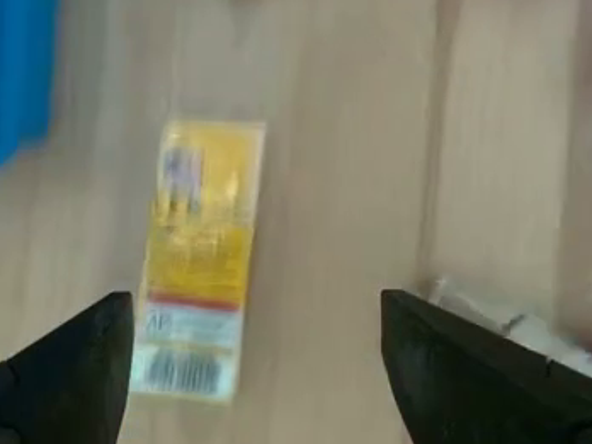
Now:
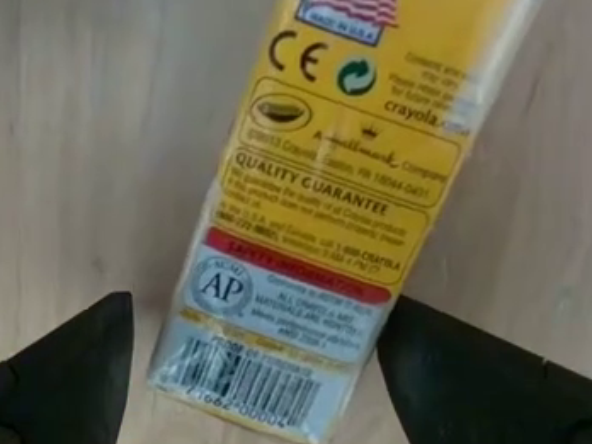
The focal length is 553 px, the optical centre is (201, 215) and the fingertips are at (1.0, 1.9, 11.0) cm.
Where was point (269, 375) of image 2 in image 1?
[191, 365]
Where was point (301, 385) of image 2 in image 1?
[209, 367]
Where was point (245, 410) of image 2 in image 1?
[184, 390]
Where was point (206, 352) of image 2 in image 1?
[156, 360]
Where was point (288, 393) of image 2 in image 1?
[204, 374]
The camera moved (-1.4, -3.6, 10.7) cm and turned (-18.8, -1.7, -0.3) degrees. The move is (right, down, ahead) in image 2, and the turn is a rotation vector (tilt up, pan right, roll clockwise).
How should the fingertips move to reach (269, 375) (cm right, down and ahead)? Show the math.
Match in image 1: (191, 365)
Lens distortion: small
With the camera's turn undone = (191, 365) rotated by (18.8, 1.7, 0.3) degrees = (207, 180)
Shift in y = 180 - 375 = -195 px
Pixels from centre = 180 - 215 = -35 px
Depth = (focal length * move down - pixels from centre * move ahead) / shift = (553 * (-3.6) - (-35) * 10.7) / (-195) = (-1990.8 - (-374.5)) / (-195) = -1616.3 / (-195) = 8.3 cm
Right of the camera = (x - centre x) * depth / focal length = (269 - 201) * 8.3 / 553 = 1.0 cm
Down from the camera = (y - centre y) * depth / focal length = (375 - 215) * 8.3 / 553 = 2.4 cm
From the fingertips = (right, down, depth) - fingertips = (1.0, 2.4, 8.3) - (1.0, 1.9, 11.0) = (0.0, 0.5, -2.7) cm
Is that point where the fingertips would close? maybe
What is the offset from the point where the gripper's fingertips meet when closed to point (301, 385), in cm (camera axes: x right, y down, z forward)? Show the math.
Match in image 1: (209, 367)
Lens distortion: small
With the camera's turn undone = (209, 367) rotated by (18.8, 1.7, 0.3) degrees = (225, 182)
Shift in y = 182 - 385 = -203 px
Pixels from centre = 182 - 215 = -33 px
Depth = (focal length * move down - pixels from centre * move ahead) / shift = (553 * (-3.6) - (-33) * 10.7) / (-203) = (-1990.8 - (-353.1)) / (-203) = -1637.7 / (-203) = 8.1 cm
Right of the camera = (x - centre x) * depth / focal length = (301 - 201) * 8.1 / 553 = 1.5 cm
Down from the camera = (y - centre y) * depth / focal length = (385 - 215) * 8.1 / 553 = 2.5 cm
From the fingertips = (right, down, depth) - fingertips = (1.5, 2.5, 8.1) - (1.0, 1.9, 11.0) = (0.5, 0.6, -2.9) cm
Is that point where the fingertips would close? maybe
